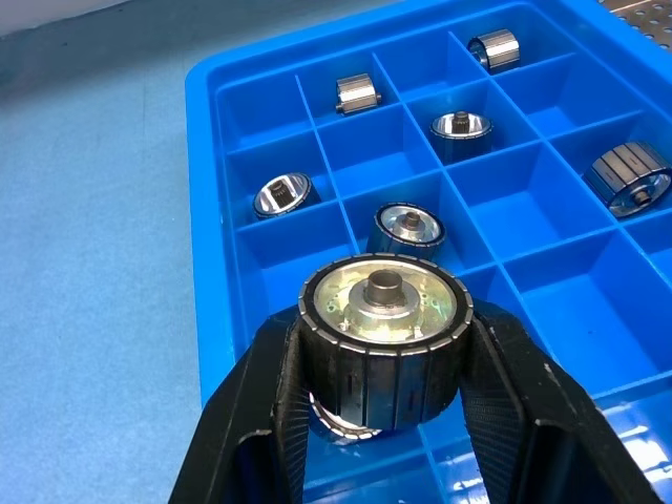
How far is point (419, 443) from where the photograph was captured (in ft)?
0.487

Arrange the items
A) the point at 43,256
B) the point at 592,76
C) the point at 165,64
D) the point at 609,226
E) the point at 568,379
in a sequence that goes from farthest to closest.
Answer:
the point at 165,64, the point at 43,256, the point at 592,76, the point at 609,226, the point at 568,379

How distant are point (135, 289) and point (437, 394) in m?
0.203

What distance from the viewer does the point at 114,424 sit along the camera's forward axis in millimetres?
194

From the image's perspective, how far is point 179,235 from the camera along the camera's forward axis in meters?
0.254

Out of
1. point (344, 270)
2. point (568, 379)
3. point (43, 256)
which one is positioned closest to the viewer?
point (568, 379)

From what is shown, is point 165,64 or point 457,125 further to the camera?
point 165,64

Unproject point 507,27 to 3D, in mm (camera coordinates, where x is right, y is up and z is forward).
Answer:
(109, 146, 259)

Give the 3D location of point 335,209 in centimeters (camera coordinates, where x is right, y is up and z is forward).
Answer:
(0.0, 2.3, 19.9)

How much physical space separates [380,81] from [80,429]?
25.0cm

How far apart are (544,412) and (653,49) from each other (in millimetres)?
219

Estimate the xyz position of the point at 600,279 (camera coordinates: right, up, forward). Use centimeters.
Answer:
(11.8, -1.0, 18.3)

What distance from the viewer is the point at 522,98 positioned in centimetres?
24.3

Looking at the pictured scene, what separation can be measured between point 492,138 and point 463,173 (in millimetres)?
52

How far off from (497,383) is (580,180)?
14.9 centimetres

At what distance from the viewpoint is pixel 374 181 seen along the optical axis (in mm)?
239

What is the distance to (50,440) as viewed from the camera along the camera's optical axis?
0.194 meters

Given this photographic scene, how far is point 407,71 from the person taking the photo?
265mm

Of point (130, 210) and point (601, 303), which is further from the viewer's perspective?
point (130, 210)

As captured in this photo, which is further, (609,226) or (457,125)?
(457,125)

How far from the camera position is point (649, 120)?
0.194m

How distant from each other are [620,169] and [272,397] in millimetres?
197

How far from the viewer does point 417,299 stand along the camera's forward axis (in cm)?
9.0
